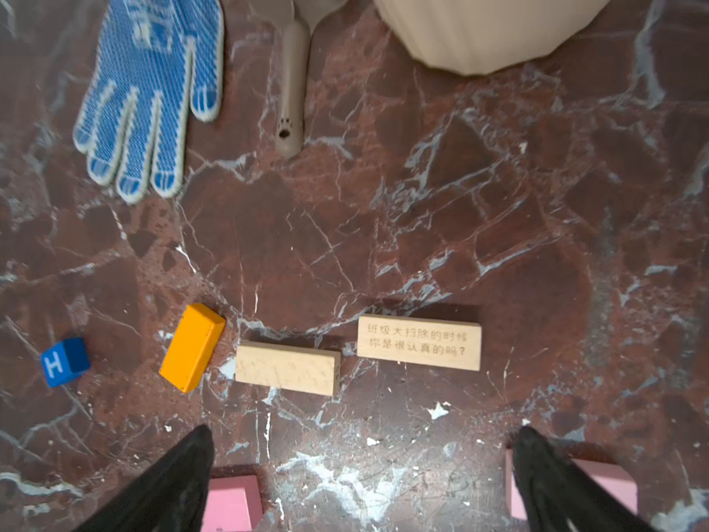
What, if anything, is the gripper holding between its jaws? Nothing
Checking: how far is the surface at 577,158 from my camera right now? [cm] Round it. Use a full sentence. The distance from the camera to the surface at 577,158 is 18 cm.
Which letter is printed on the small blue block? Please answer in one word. H
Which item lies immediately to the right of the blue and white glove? A brownish-grey utensil handle
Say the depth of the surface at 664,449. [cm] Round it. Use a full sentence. The camera is separated from the surface at 664,449 by 16 cm.
